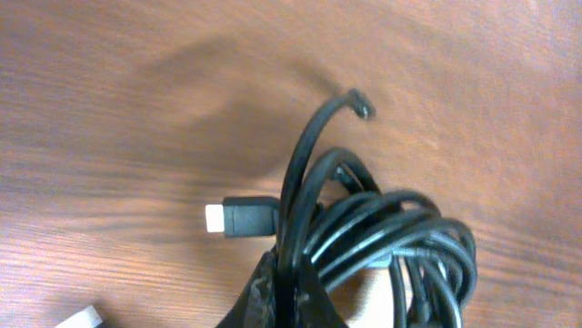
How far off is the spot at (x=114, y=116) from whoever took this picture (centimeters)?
It's about 14.2 centimeters away.
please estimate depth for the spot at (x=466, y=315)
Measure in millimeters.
That's 188 millimeters.
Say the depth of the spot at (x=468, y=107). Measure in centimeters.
I'd estimate 21.0 centimeters.
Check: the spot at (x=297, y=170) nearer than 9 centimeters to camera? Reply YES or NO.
NO
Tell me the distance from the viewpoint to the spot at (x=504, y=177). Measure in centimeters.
It's 21.2 centimeters away.
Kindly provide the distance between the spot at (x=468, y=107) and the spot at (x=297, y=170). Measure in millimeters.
Approximately 167 millimeters.
